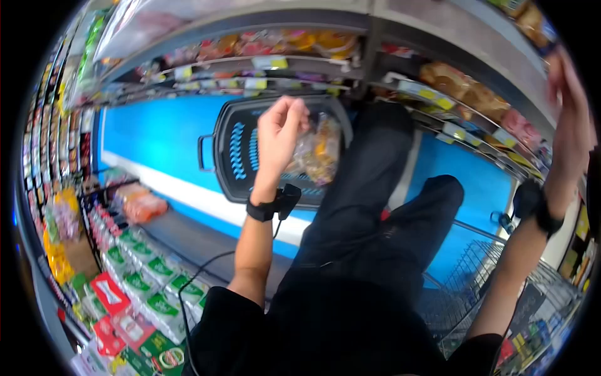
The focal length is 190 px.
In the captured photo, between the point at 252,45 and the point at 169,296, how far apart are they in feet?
3.29

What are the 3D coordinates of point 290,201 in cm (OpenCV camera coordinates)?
(-3.5, 1.3, 34.7)

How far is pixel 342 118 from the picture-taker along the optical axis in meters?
0.55

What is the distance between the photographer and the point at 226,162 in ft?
2.25

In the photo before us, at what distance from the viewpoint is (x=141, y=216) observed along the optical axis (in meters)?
0.98

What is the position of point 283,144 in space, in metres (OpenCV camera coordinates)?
(-0.037, -0.069, 0.262)

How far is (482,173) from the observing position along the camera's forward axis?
2.181ft

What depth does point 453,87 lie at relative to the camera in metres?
0.27

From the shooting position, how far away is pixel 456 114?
34.2cm

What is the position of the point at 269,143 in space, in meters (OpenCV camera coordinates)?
(-0.058, -0.072, 0.263)

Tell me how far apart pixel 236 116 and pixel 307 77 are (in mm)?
322

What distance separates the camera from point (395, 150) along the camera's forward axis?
1.278ft

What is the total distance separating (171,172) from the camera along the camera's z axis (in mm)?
1529

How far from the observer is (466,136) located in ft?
1.52

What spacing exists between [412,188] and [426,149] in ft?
0.68
